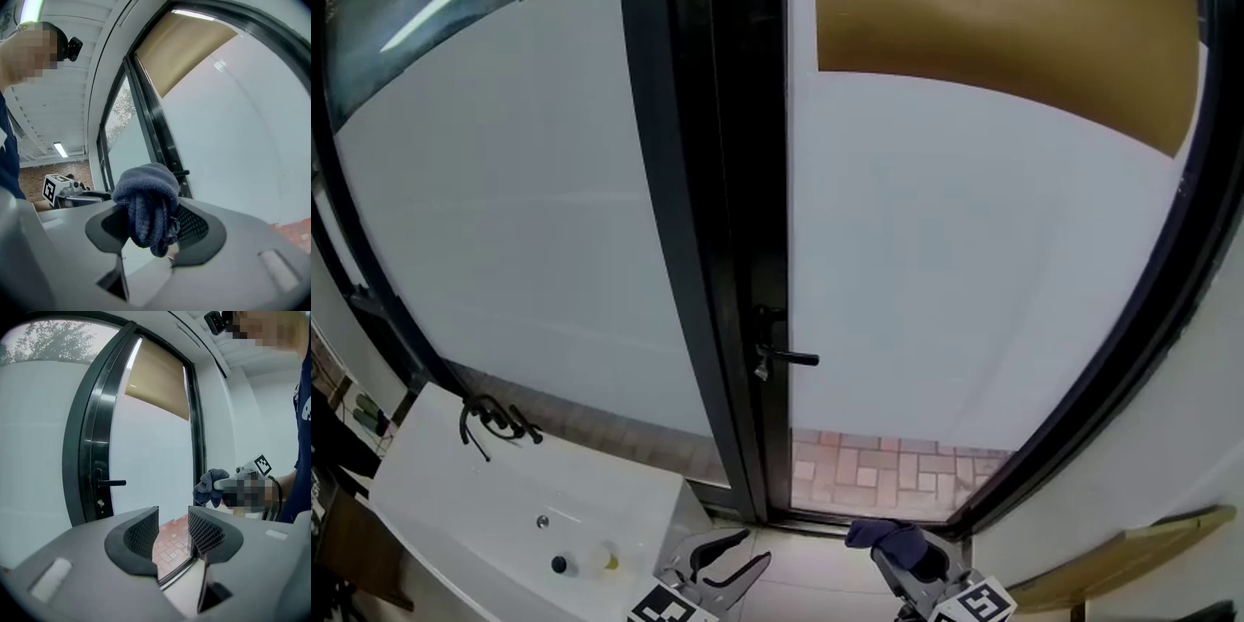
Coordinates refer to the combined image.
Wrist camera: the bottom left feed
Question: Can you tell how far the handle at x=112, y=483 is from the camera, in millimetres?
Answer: 384 mm.

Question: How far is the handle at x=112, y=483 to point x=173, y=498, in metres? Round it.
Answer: Somewhere around 0.44 m.

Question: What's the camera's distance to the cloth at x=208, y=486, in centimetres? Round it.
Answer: 20 cm or so.

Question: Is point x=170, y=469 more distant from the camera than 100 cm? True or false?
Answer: false

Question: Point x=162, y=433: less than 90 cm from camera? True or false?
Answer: true

